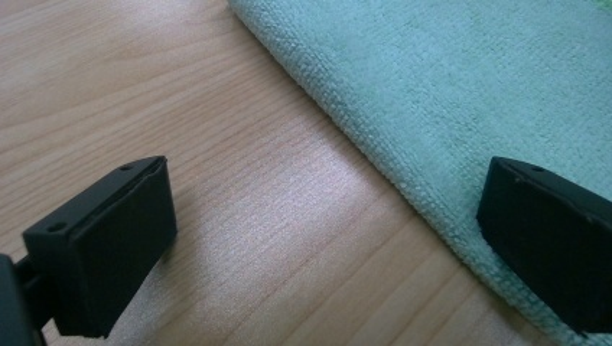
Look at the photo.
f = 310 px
what is distance between the spot at (x=487, y=20) and the towel seen at (x=462, y=92)
A: 2.0 cm B: 17.8 cm C: 4.2 cm D: 8.6 cm
Answer: C
what is distance between the spot at (x=23, y=142) and the spot at (x=5, y=211)
A: 10.3 cm B: 4.0 cm C: 6.4 cm D: 2.4 cm
Answer: D
what is distance between the spot at (x=332, y=170) and the spot at (x=312, y=152)
Answer: 1.0 cm
what is distance between the spot at (x=358, y=176) and the spot at (x=179, y=46)
A: 18.0 cm B: 8.7 cm
Answer: B
